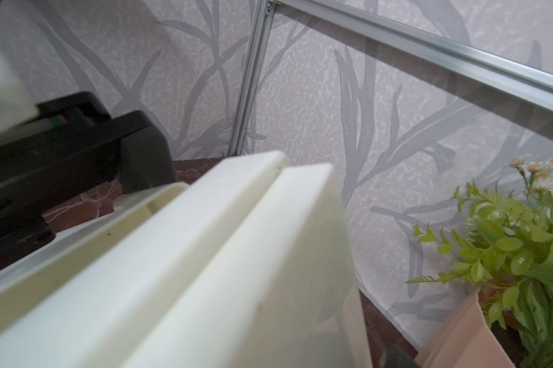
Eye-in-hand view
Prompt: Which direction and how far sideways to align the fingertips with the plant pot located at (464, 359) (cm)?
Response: Close to 21.4 cm to the right.

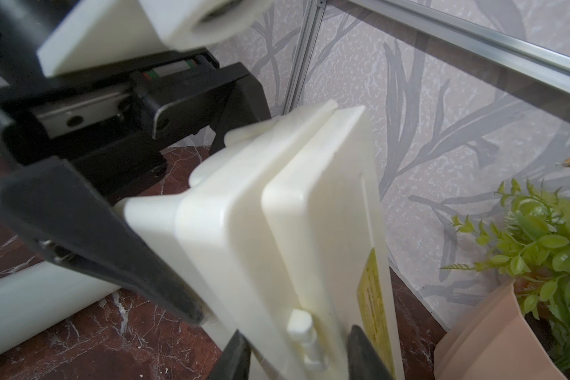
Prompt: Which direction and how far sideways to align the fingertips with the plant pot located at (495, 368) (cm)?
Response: Close to 23.4 cm to the right.

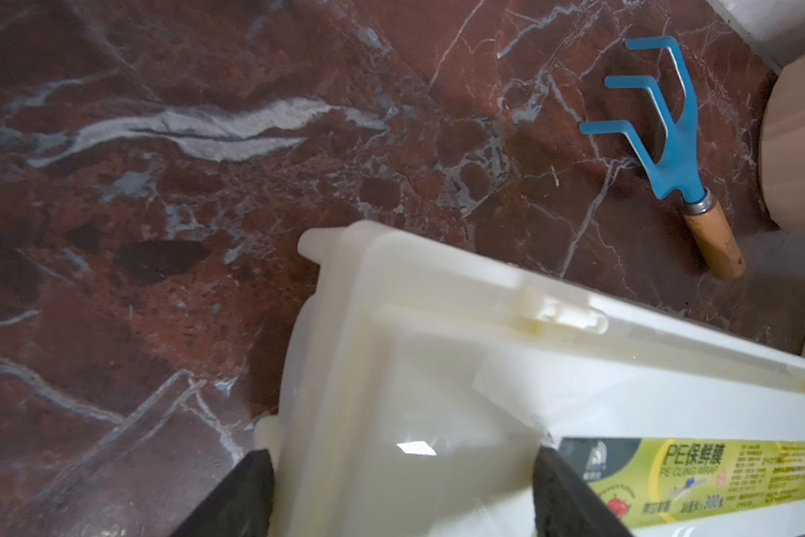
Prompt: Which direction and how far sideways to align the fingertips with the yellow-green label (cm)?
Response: Close to 9.1 cm to the right.

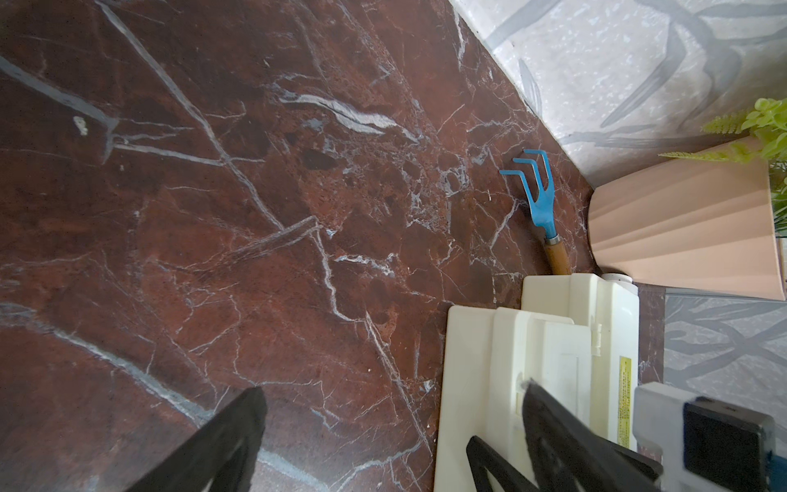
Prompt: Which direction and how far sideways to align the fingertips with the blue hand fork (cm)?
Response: Close to 18.9 cm to the right.

